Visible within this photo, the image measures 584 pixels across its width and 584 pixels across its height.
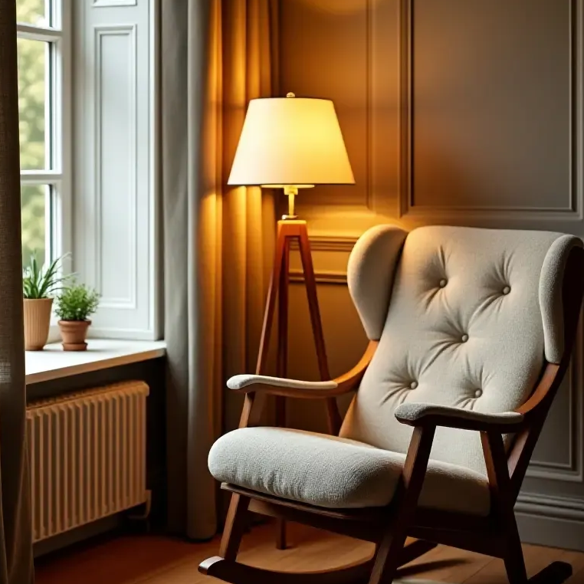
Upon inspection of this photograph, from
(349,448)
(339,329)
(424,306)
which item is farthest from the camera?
(339,329)

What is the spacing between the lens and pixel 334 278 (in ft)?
12.7

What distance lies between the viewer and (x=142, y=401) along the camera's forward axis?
3.57 meters

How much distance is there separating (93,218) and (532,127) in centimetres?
147

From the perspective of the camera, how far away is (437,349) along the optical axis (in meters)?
3.17

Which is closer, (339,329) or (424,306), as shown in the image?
(424,306)

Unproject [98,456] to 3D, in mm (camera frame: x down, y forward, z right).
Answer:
(494, 3412, -581)

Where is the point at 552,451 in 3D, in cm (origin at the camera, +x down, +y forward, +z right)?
(50, 353, 82)

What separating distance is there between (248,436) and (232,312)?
2.98 feet

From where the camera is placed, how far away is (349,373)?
3277 mm

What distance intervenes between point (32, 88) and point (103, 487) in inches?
52.0

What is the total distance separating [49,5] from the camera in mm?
3755

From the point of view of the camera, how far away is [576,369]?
11.4 ft

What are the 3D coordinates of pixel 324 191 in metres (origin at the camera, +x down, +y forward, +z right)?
(-0.35, 3.91, 0.11)

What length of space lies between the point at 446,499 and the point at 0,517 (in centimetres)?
107

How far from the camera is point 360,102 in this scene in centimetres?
382

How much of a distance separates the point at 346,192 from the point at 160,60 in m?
0.76

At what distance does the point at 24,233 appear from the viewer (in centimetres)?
372

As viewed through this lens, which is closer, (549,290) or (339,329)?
(549,290)

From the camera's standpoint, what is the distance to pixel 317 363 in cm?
391

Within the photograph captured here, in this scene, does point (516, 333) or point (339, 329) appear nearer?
point (516, 333)

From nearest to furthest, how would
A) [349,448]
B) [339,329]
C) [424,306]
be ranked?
[349,448]
[424,306]
[339,329]

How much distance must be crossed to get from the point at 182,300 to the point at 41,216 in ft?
1.90
